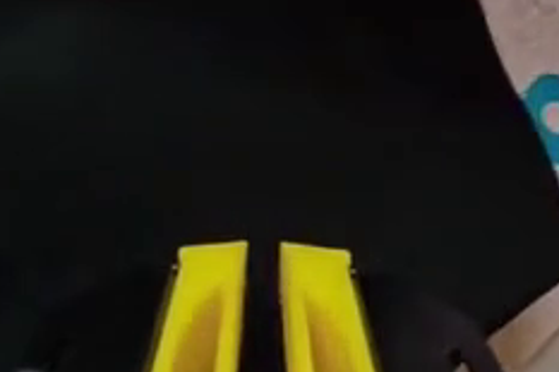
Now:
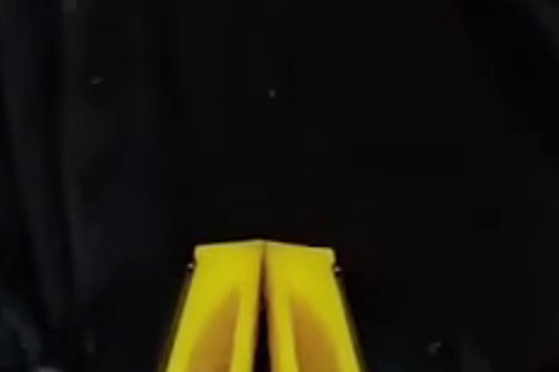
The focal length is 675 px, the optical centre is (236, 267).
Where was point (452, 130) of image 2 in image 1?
out of view
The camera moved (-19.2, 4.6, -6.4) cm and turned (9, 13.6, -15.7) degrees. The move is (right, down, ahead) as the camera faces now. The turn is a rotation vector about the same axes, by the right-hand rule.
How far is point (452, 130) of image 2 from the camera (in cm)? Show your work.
In image 1: out of view, so can't triangulate
Estimated depth ≈ 23.5 cm
